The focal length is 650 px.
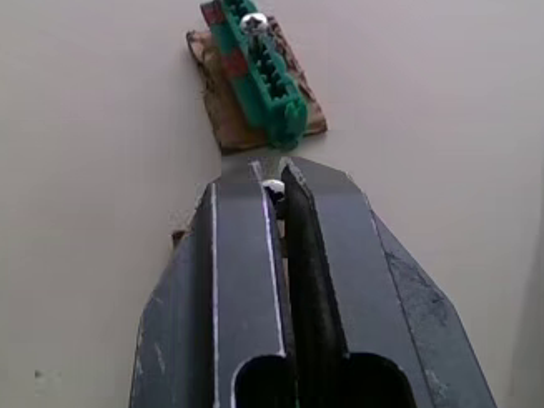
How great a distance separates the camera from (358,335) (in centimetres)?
6.4

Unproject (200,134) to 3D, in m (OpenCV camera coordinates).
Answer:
(-0.017, -0.016, 0.149)

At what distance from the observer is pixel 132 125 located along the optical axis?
150 millimetres

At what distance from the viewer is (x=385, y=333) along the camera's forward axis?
65mm

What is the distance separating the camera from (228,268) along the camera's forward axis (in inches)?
2.70

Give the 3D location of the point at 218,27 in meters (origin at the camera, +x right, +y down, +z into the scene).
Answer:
(-0.013, -0.043, 0.154)

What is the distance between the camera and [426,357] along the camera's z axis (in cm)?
6.4

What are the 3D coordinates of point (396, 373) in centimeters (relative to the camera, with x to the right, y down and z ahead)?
(1.1, 1.6, 6.3)

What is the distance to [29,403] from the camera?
119 mm

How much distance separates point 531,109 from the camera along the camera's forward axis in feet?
0.50

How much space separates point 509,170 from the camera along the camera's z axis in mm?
144

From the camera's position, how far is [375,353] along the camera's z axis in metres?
0.06
